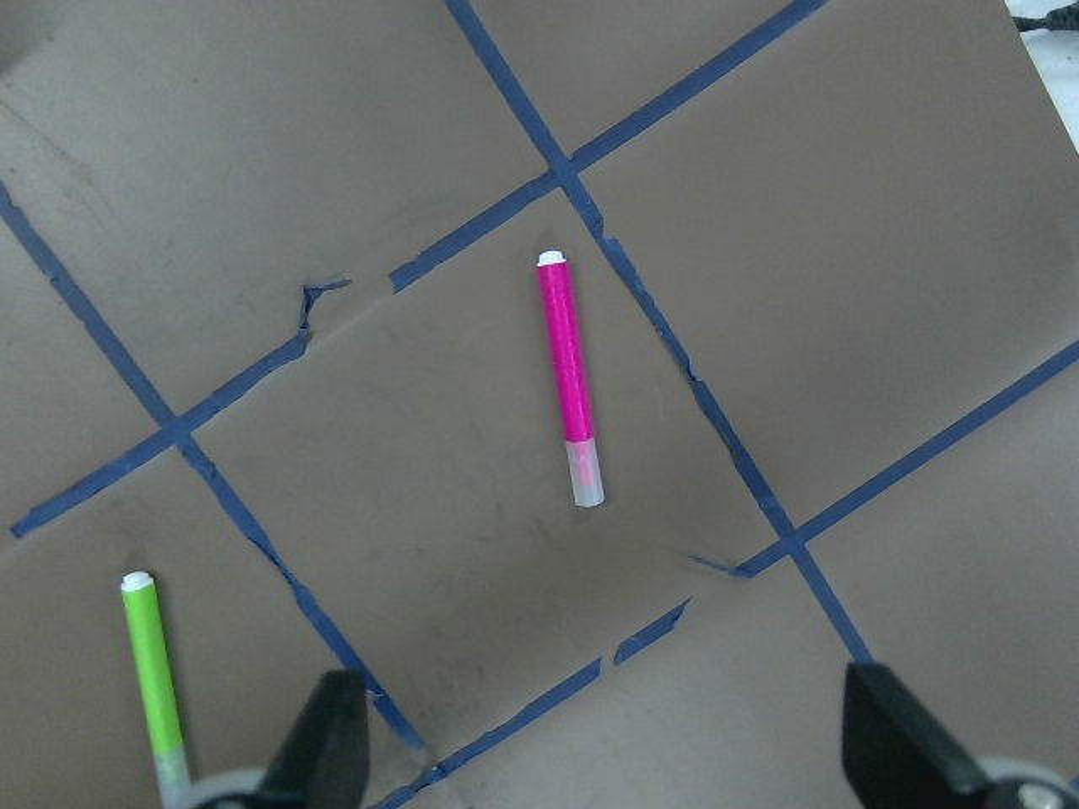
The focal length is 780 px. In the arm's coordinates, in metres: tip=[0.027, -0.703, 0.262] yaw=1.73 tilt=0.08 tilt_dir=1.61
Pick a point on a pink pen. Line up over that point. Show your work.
Pink pen: pixel (552, 268)
Where the gripper would land: (528, 463)
Offset right in the picture ~ 0.012 m
Offset up in the picture ~ 0.102 m
Picture right, in the arm's axes = (cos(yaw), sin(yaw)) = (cos(1.73), sin(1.73)) = (-0.159, 0.987)
Picture up, in the arm's axes = (-sin(yaw), cos(yaw)) = (-0.987, -0.159)
Move = offset right * picture right + offset up * picture up = 0.012 * (-0.159, 0.987) + 0.102 * (-0.987, -0.159) = (-0.103, -0.004) m
New position = tip + move = (0.027, -0.703) + (-0.103, -0.004) = (-0.076, -0.707) m
Length of the move = sqrt((-0.103)**2 + (-0.004)**2) = 0.103 m
Lined up before the move (within 0.02 m)? 0.103 >= 0.02, so no
